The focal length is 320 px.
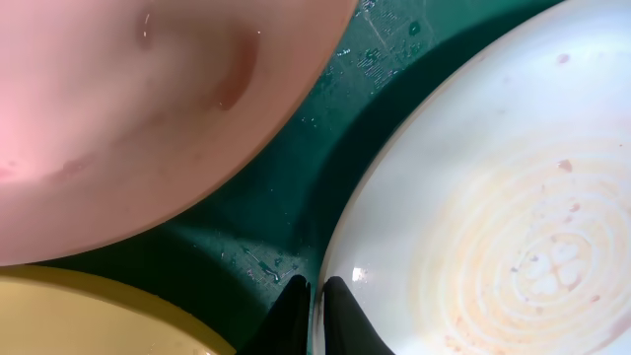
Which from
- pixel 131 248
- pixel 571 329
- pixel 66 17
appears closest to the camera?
pixel 66 17

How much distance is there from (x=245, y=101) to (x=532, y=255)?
0.374 feet

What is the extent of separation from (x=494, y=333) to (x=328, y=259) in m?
0.077

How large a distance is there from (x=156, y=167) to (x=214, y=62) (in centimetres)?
3.1

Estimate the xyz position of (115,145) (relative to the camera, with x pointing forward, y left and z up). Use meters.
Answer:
(0.083, 0.053, 0.009)

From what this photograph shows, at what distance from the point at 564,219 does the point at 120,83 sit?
0.481ft

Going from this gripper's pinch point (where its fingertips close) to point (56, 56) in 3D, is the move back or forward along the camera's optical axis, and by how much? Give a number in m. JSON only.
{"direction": "back", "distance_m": 0.020}

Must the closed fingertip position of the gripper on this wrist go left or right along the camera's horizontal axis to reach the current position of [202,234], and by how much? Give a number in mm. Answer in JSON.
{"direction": "left", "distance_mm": 36}

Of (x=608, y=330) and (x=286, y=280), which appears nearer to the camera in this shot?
(x=286, y=280)

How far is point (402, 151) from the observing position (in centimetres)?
9.5

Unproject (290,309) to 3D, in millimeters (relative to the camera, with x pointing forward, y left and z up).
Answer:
(72, 6, -29)

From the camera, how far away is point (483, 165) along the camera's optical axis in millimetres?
103

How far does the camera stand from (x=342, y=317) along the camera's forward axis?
6.8 cm

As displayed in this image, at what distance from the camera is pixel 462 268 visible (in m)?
0.113

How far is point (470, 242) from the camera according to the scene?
0.363 ft

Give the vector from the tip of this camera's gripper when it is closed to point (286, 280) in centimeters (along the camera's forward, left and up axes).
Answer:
(1.5, 1.0, -0.1)

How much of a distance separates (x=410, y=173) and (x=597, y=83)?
0.065 m

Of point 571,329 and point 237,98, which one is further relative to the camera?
point 571,329

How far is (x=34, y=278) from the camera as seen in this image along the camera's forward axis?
8.5cm

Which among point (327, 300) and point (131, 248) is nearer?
point (327, 300)

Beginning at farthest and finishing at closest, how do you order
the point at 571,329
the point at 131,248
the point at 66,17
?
the point at 571,329, the point at 131,248, the point at 66,17

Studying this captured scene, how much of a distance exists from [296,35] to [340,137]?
3.1cm

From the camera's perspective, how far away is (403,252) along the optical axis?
0.104 metres

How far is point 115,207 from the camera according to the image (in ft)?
0.266

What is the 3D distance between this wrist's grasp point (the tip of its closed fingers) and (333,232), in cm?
2.0

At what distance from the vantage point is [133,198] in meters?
0.081

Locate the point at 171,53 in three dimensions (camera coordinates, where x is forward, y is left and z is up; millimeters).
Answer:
(78, 36, 31)
